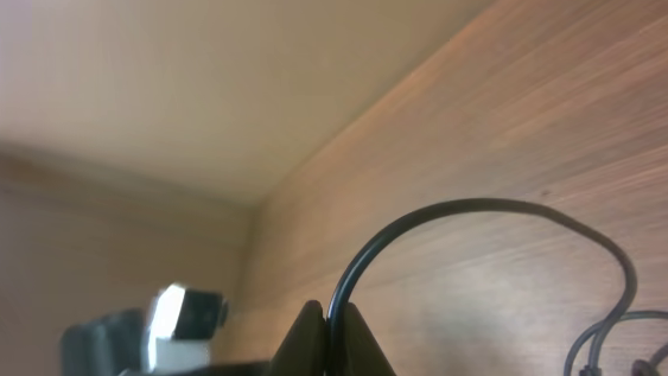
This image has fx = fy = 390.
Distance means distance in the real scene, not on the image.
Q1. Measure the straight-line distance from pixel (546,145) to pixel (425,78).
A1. 8.1 in

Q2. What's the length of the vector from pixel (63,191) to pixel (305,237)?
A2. 23.0 in

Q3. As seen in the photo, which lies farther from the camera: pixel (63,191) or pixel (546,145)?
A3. pixel (63,191)

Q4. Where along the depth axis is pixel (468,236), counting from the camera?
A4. 13.7 in

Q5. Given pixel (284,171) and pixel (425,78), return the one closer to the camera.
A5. pixel (425,78)

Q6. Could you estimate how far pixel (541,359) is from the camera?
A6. 10.4 in

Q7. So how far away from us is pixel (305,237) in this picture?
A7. 25.6 in

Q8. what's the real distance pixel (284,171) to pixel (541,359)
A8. 24.6 in

